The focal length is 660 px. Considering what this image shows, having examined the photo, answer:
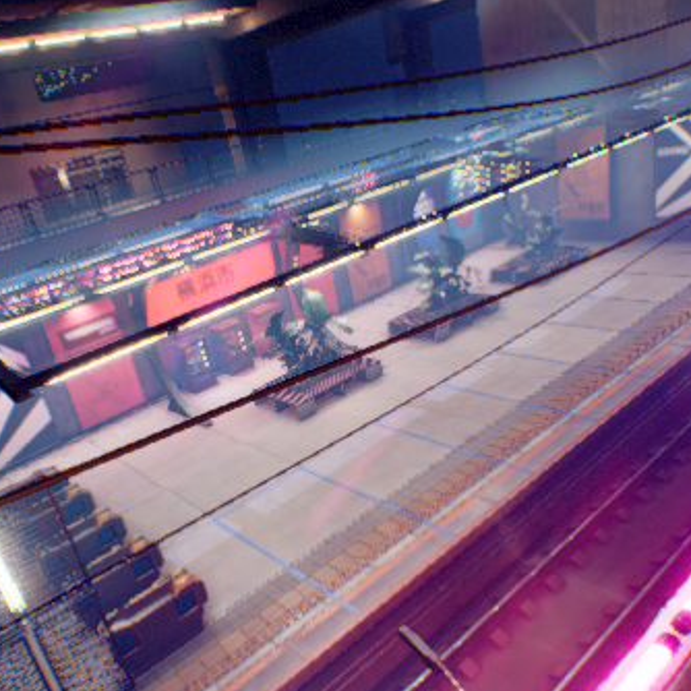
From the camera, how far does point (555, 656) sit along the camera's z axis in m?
12.7

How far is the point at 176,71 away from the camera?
46478 millimetres

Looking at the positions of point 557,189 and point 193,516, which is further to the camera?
point 557,189

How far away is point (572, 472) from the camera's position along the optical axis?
1746cm

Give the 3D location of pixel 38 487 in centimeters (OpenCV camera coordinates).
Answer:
(-127, 59, 261)

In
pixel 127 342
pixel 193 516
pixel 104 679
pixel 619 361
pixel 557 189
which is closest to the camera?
pixel 127 342

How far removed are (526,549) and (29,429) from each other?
16818 mm

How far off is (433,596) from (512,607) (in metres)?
1.66

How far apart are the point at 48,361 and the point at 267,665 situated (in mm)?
14967

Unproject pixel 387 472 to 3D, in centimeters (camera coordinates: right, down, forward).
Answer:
(109, 349, 1772)

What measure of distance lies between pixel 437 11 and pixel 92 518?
38.8 m

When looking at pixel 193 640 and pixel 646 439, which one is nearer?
pixel 193 640

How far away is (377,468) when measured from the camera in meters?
18.0

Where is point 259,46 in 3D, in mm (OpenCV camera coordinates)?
(-4559, -15192, 35045)

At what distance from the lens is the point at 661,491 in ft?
55.8

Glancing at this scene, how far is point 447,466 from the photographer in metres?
17.5

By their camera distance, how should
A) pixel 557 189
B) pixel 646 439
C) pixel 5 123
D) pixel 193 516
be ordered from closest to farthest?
pixel 193 516 → pixel 646 439 → pixel 557 189 → pixel 5 123

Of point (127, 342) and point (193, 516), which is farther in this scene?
point (193, 516)

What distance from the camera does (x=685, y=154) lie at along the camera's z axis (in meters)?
30.0

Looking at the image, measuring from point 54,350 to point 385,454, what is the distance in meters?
12.4

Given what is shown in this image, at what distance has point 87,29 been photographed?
26910 millimetres

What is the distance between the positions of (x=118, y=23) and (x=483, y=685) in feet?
90.8

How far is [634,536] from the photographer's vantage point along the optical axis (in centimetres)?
1559
